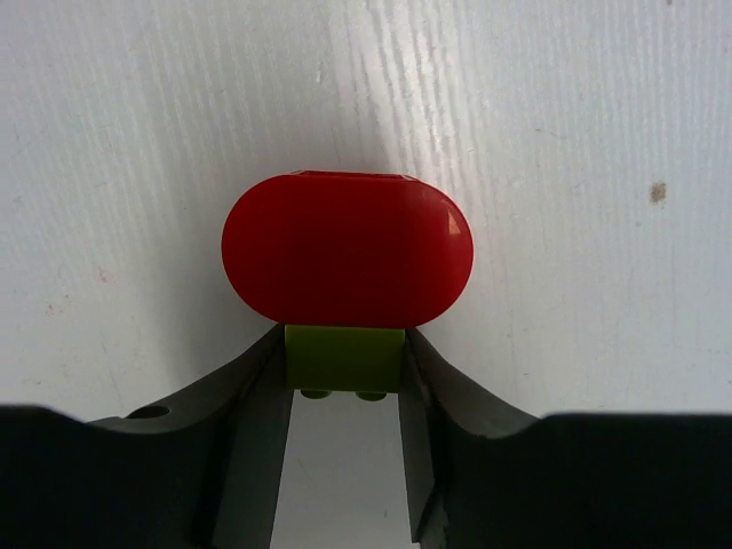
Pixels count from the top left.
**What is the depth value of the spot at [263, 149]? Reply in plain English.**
136 millimeters, roughly.

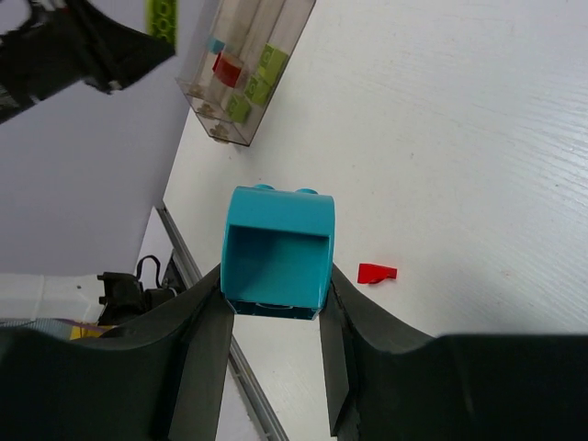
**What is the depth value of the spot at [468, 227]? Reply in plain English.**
279 millimeters, roughly.

